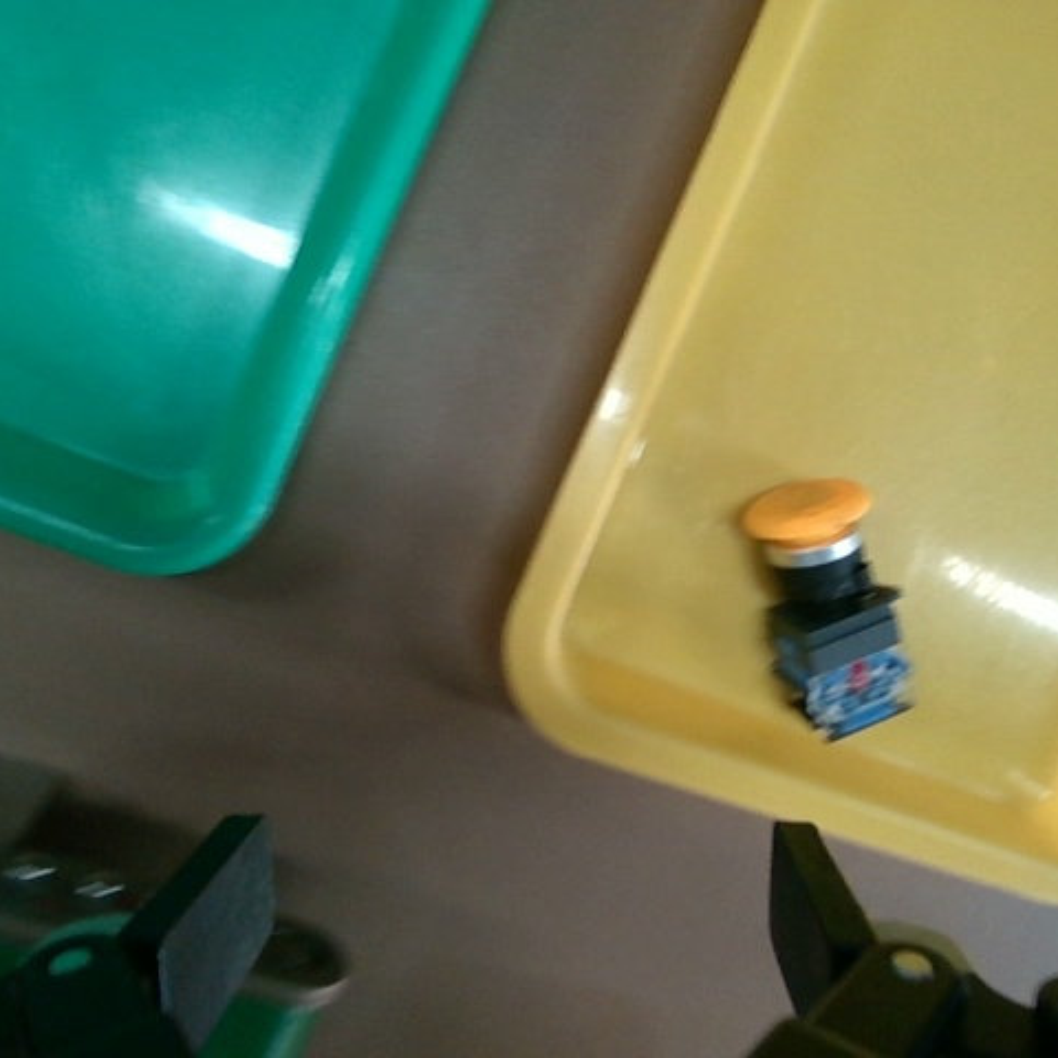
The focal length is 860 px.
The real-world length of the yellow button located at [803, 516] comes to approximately 3.9 cm.
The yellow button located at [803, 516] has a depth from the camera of 25.7 cm.
